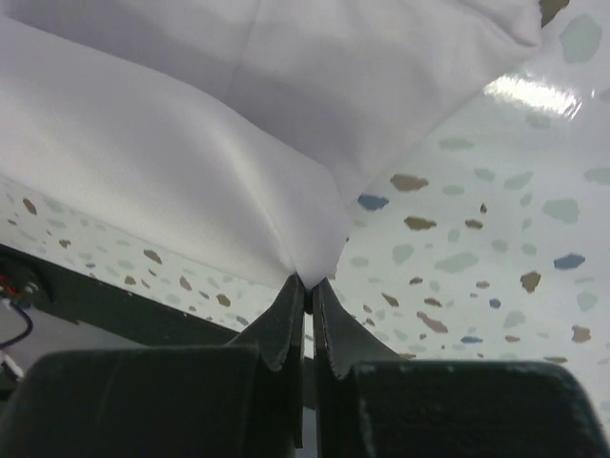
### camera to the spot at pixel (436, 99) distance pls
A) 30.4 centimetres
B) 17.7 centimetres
B

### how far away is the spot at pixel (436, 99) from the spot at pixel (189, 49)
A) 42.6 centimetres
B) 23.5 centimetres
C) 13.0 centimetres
C

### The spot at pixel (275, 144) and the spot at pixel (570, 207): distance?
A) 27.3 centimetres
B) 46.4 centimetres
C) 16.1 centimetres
C

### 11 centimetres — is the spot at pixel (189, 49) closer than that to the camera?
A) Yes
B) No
B

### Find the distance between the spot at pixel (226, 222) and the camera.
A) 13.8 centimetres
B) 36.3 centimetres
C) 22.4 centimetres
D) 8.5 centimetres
A

